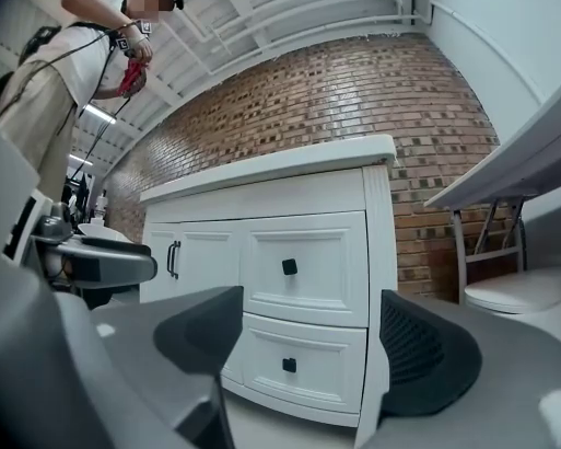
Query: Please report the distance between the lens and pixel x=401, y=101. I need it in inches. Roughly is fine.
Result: 25 in.
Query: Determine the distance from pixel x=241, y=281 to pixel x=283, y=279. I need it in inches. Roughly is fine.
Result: 4 in.
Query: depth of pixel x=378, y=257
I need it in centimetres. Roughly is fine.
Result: 26 cm.
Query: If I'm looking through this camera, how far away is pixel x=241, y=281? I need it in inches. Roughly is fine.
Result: 15 in.
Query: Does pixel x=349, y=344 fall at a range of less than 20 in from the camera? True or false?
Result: True.
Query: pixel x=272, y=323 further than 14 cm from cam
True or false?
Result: True.
